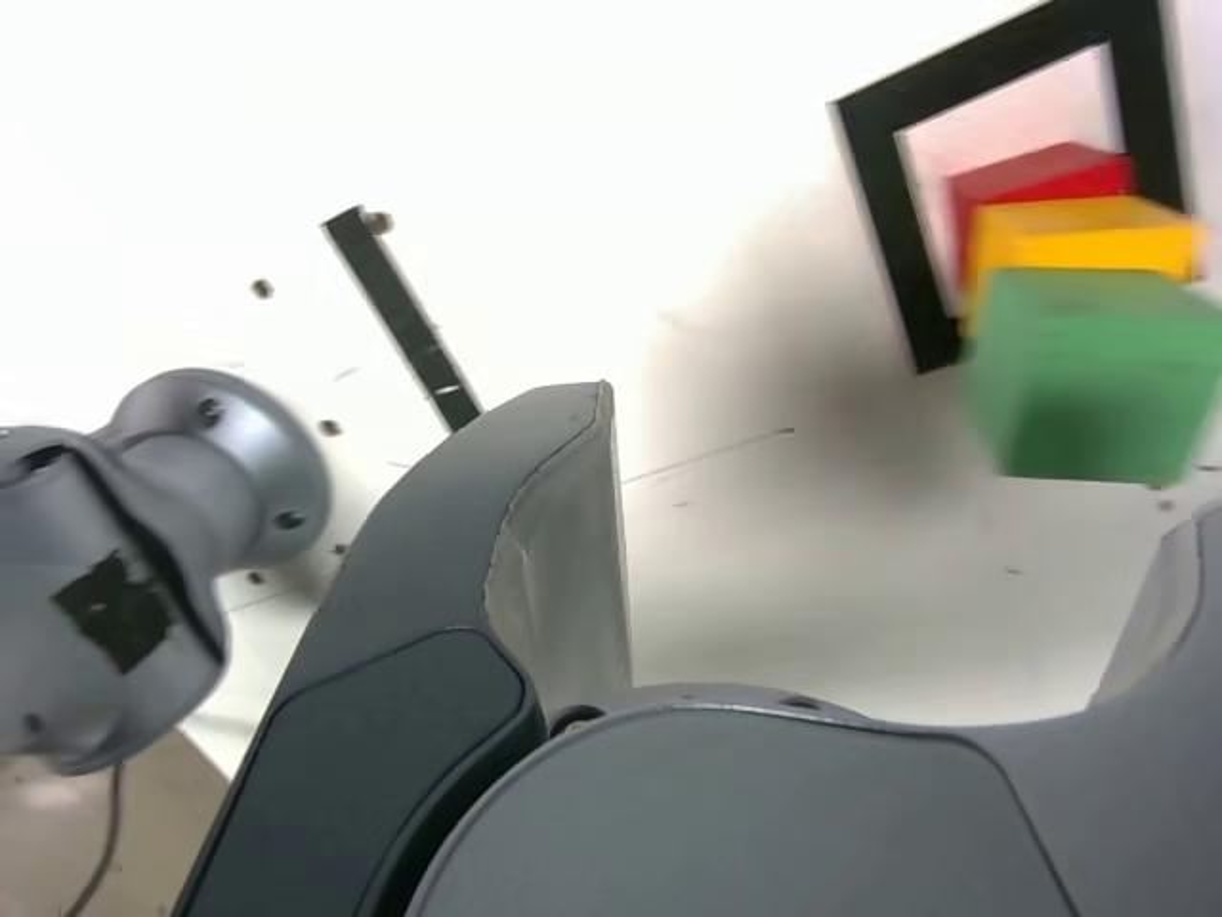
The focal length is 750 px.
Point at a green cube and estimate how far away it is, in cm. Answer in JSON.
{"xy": [1093, 371], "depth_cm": 15.9}
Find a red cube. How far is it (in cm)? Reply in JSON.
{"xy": [1066, 170], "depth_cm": 21.4}
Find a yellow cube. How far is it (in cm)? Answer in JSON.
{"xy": [1096, 234], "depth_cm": 18.2}
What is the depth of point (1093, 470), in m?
0.170
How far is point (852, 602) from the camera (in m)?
0.344
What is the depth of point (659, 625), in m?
0.366
